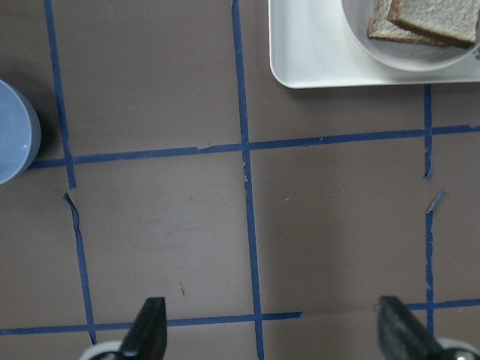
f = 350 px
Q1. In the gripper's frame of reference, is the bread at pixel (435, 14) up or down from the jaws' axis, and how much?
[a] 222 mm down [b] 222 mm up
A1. b

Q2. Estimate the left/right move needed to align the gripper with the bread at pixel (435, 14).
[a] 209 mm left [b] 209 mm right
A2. b

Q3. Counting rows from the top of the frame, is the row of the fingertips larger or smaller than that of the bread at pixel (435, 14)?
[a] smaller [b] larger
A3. b

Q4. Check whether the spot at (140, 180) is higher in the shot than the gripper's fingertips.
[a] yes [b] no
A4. a

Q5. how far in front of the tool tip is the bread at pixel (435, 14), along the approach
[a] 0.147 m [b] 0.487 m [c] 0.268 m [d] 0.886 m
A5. c

